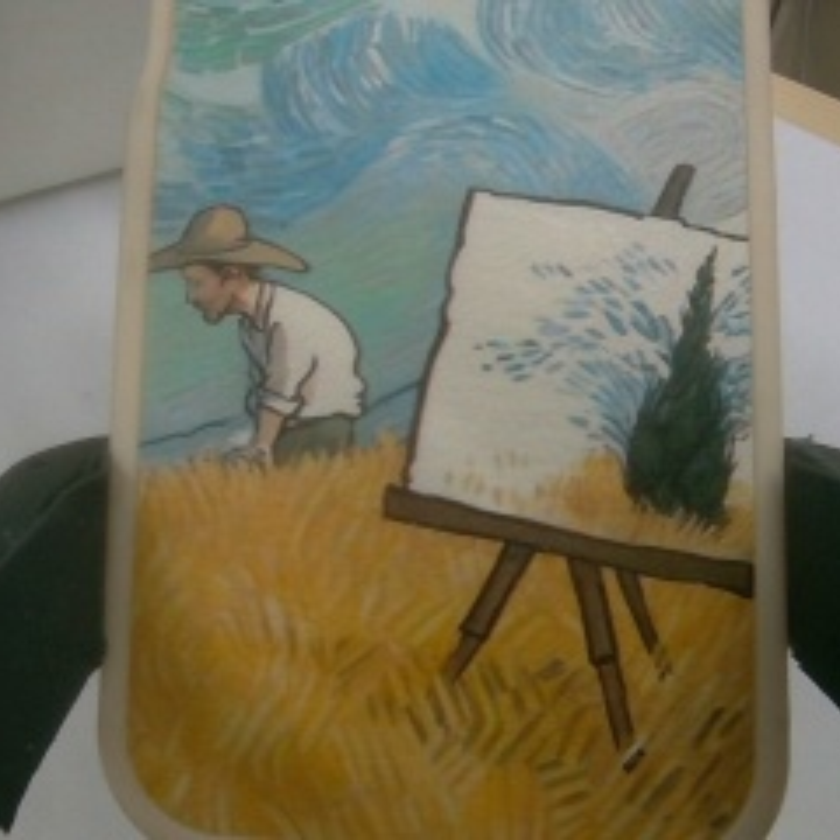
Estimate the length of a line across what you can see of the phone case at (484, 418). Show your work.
Actual span ≈ 6.9 cm
Endpoints: (117, 418), (778, 418)
Span in pixels = 778 − 117 = 661 px
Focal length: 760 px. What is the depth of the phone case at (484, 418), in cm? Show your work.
Distance = focal length × actual span / span in pixels = 760 × 6.9 / 661 = 7.9 cm
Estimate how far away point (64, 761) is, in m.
0.17
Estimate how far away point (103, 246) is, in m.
0.30
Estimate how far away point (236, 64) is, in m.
0.08
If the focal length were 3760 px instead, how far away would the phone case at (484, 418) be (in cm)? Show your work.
Distance = focal length × actual span / span in pixels = 3760 × 6.9 / 661 = 39.2 cm
